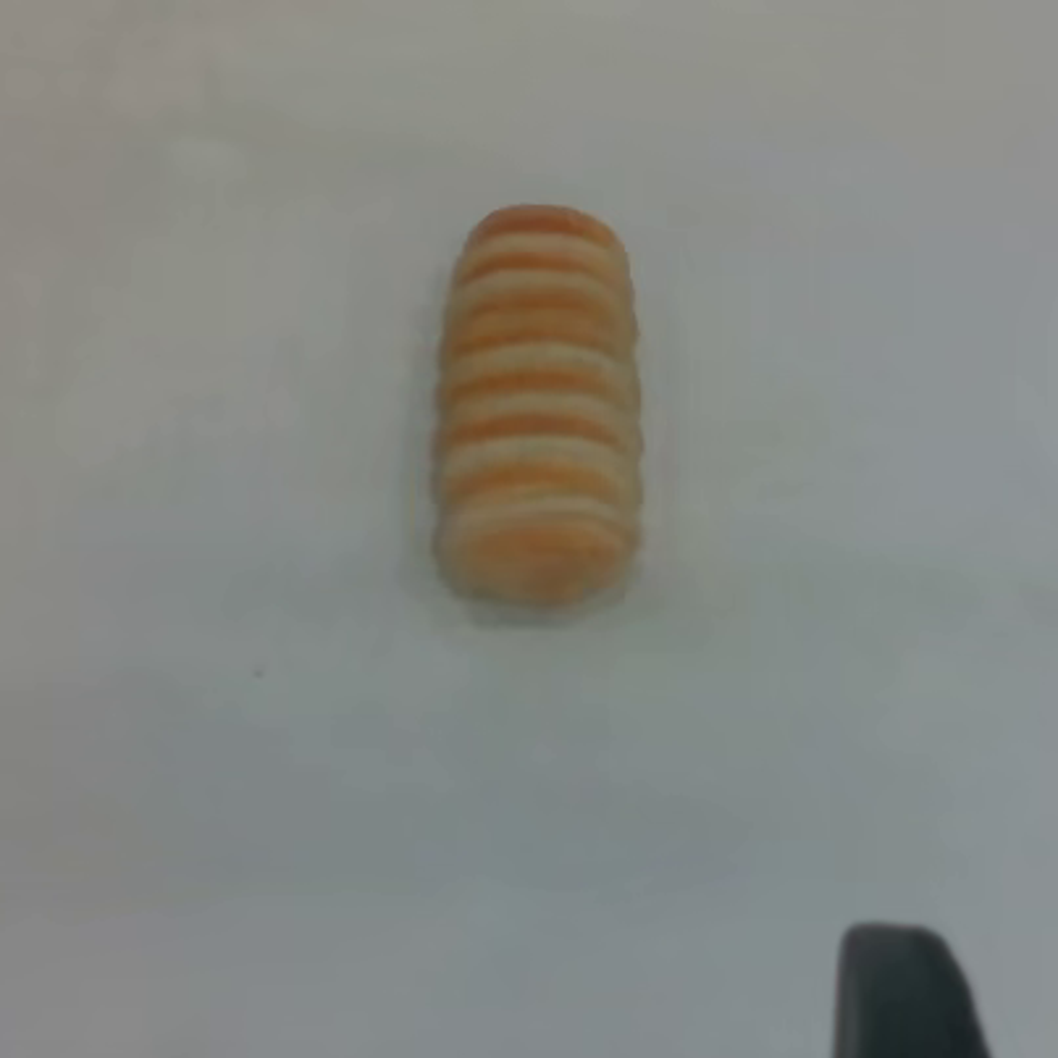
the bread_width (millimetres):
63
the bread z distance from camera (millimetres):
473
